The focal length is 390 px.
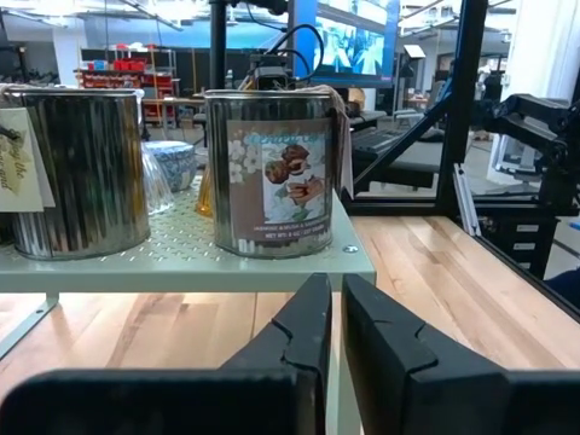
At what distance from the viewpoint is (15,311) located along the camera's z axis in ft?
1.471

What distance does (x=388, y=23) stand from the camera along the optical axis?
1.303 metres

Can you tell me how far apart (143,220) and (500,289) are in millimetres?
450

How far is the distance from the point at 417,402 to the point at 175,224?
26.2cm

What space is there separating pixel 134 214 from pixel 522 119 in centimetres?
94.1

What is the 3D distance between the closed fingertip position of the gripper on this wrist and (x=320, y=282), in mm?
11

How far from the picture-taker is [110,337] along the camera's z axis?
0.401m

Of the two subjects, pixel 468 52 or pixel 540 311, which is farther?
pixel 468 52

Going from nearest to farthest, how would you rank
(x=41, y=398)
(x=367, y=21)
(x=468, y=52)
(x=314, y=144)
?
(x=41, y=398), (x=314, y=144), (x=468, y=52), (x=367, y=21)

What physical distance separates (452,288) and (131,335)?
15.37 inches

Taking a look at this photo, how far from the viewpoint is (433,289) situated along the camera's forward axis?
500 millimetres

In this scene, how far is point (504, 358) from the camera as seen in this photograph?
36.9 cm

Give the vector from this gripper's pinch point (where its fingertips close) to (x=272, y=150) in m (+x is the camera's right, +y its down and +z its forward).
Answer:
(-0.023, -0.057, 0.105)

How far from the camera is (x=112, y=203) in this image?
0.807 feet

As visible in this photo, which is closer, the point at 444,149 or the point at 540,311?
the point at 540,311

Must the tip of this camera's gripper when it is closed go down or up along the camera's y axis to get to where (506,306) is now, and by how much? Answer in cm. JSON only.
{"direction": "down", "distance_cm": 8.6}

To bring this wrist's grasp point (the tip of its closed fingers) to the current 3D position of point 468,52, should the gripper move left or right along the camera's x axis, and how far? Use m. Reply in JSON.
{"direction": "right", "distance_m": 0.300}

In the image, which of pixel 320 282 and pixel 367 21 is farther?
pixel 367 21

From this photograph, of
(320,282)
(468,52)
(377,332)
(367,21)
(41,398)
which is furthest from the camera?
(367,21)

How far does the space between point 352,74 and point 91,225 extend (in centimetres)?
111.8

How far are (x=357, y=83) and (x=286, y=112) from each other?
112.1 cm

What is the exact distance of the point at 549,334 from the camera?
0.407 m

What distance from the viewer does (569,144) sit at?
73.0 cm

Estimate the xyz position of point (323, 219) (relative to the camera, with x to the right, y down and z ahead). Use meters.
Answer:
(0.021, 0.001, 0.244)

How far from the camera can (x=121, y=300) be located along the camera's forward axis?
0.468 m

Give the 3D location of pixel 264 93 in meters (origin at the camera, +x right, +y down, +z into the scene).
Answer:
(-0.014, -0.067, 0.211)

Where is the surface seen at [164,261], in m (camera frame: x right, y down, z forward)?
(-0.073, 0.026, 0.231)
